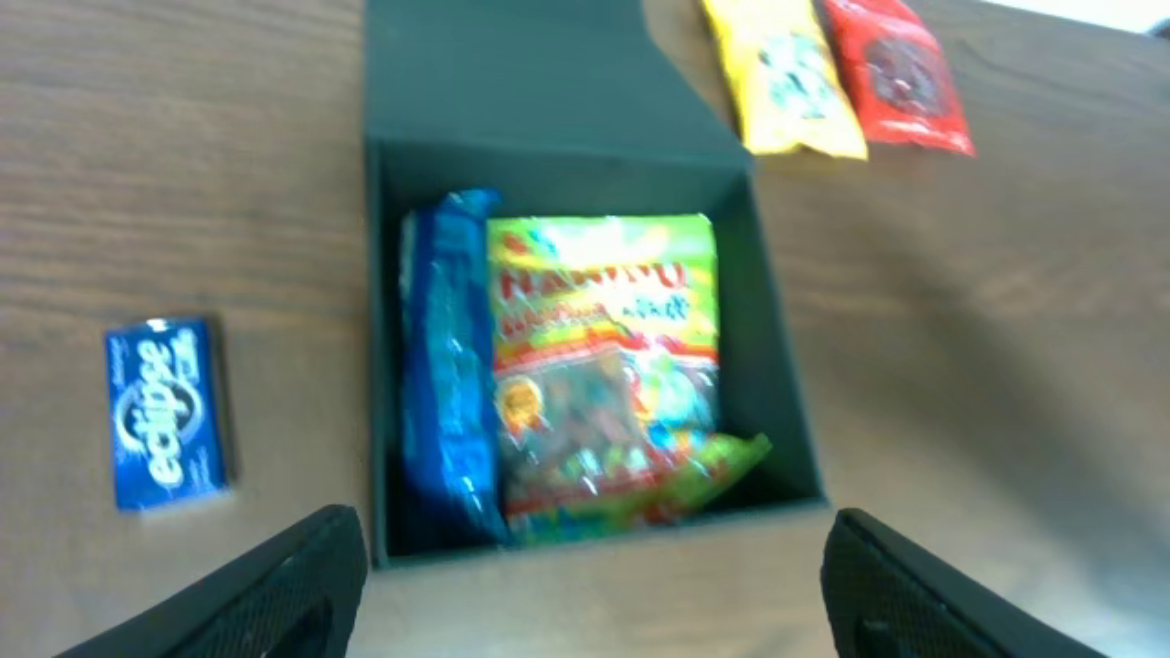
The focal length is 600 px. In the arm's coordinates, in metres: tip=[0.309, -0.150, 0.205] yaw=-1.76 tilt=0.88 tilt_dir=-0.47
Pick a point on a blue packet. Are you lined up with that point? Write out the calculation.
Blue packet: at (448, 382)
Going straight down, the gripper lands at: (463, 553)
Offset right in the image ≈ -0.008 m
Offset up in the image ≈ 0.074 m
Image right, in the arm's axes = (cos(yaw), sin(yaw)) = (cos(-1.76), sin(-1.76)) = (-0.188, -0.982)
Image up, in the arm's axes = (-sin(yaw), cos(yaw)) = (0.982, -0.188)
Move = offset right · image right + offset up · image up = -0.008 · (-0.188, -0.982) + 0.074 · (0.982, -0.188) = (0.074, -0.006) m
Goal = tip + move = (0.309, -0.150) + (0.074, -0.006) = (0.383, -0.156) m
Distance to move = √(0.074² + (-0.006)²) = 0.074 m
Lined up (within 0.02 m)? 0.074 ≥ 0.02, so no
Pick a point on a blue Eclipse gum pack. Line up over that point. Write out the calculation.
Blue Eclipse gum pack: at (159, 364)
Going straight down, the gripper lands at: (463, 553)
Offset right in the image ≈ -0.129 m
Offset up in the image ≈ 0.075 m
Image right, in the arm's axes = (cos(yaw), sin(yaw)) = (cos(-1.76), sin(-1.76)) = (-0.188, -0.982)
Image up, in the arm's axes = (-sin(yaw), cos(yaw)) = (0.982, -0.188)
Move = offset right · image right + offset up · image up = -0.129 · (-0.188, -0.982) + 0.075 · (0.982, -0.188) = (0.098, 0.113) m
Goal = tip + move = (0.309, -0.150) + (0.098, 0.113) = (0.407, -0.037) m
Distance to move = √(0.098² + 0.113²) = 0.150 m
Lined up before the move (within 0.02 m)? 0.150 ≥ 0.02, so no
